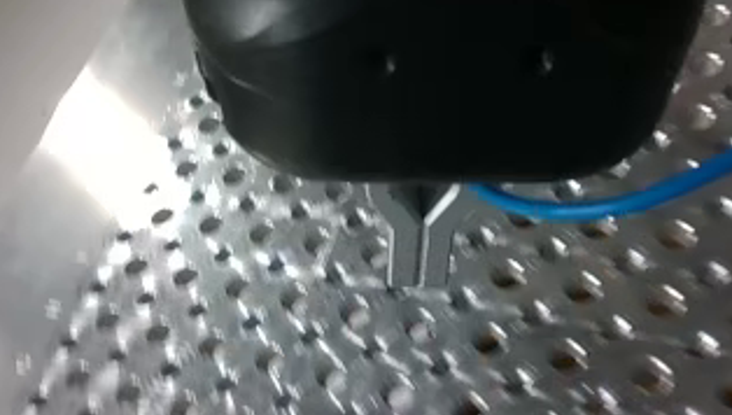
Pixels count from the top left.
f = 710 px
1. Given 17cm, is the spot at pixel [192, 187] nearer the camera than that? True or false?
False.
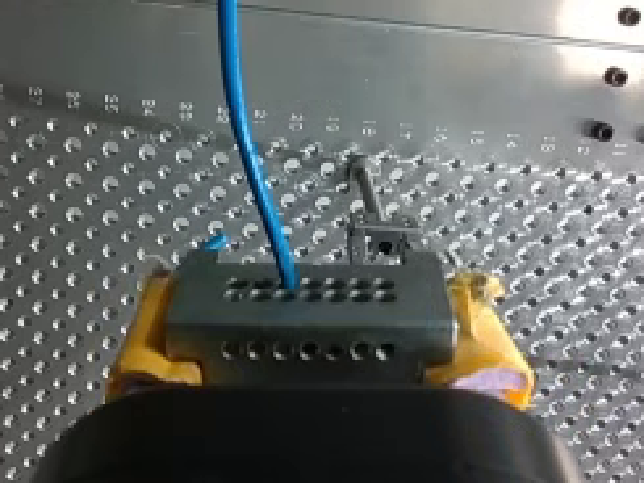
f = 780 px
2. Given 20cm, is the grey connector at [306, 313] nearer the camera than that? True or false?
True.
